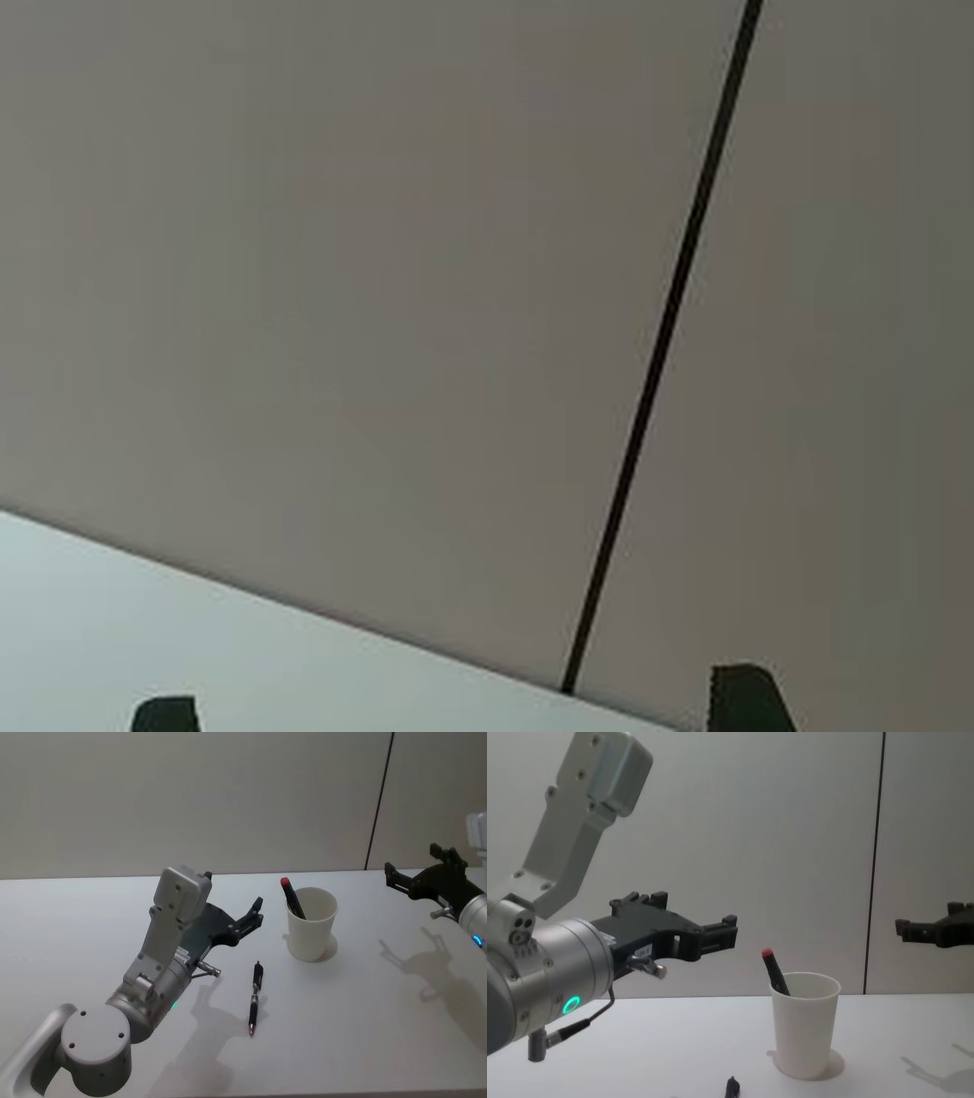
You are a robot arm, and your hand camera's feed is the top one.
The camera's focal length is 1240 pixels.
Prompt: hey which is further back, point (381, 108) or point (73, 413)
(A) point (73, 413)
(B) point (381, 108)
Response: A

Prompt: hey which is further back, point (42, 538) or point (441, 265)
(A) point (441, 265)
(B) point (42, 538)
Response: B

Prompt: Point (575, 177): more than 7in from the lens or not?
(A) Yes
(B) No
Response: A

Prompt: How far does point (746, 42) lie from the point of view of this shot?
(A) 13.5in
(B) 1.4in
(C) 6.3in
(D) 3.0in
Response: A

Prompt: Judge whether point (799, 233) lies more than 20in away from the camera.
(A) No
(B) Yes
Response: A

